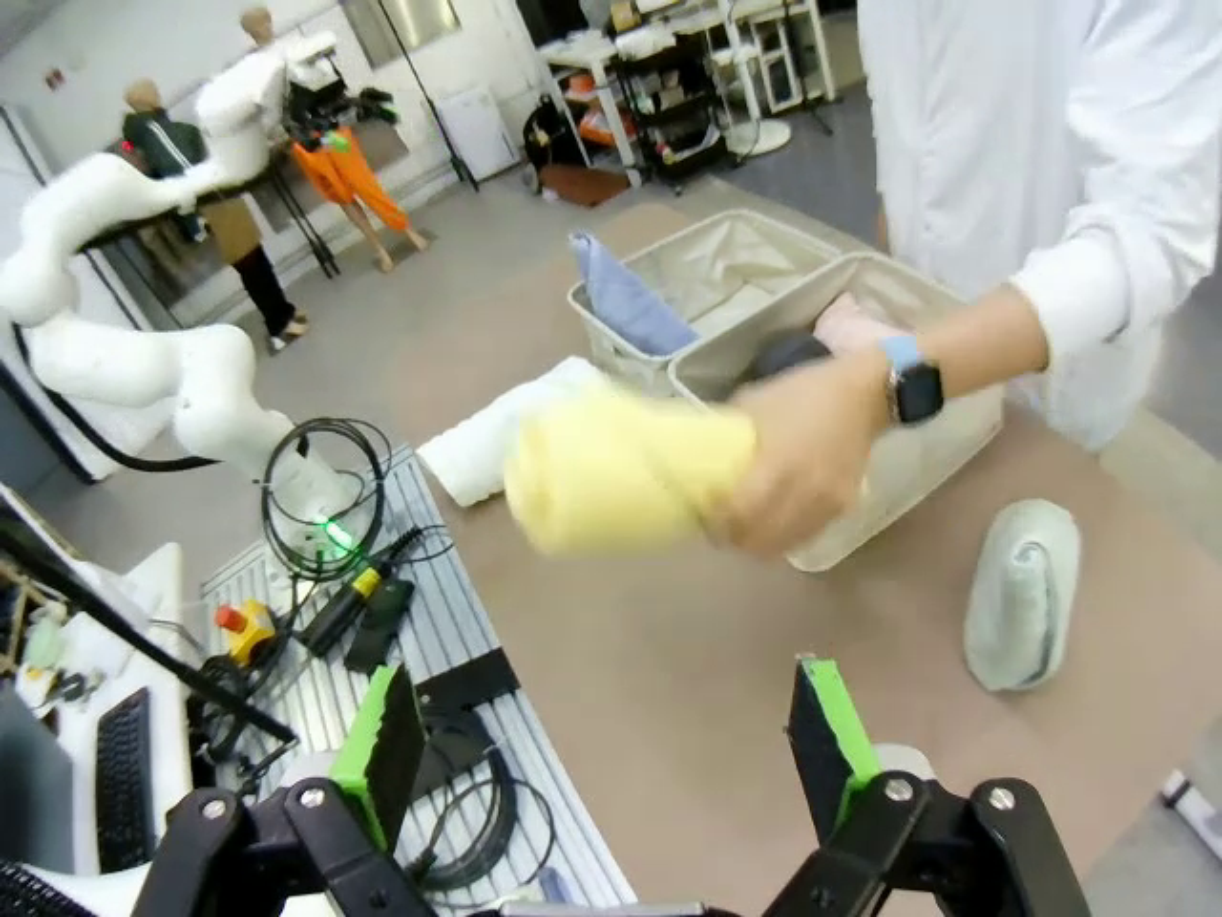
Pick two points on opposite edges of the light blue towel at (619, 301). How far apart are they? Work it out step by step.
Physical size ≈ 6.5 cm
Opposite edges: (603, 319), (640, 279)
Apparent size = √((640 - 603)² + (319 - 279)²) = 54 px
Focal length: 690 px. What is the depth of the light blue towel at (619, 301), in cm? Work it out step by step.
Distance from the camera = focal length × physical size / apparent size = 690 × 6.5 / 54 = 83.1 cm
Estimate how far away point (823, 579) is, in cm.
62.4
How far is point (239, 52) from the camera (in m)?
3.00
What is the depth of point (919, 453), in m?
0.58
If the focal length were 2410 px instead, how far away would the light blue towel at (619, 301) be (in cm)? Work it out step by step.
Distance from the camera = focal length × physical size / apparent size = 2410 × 6.5 / 54 = 290.1 cm
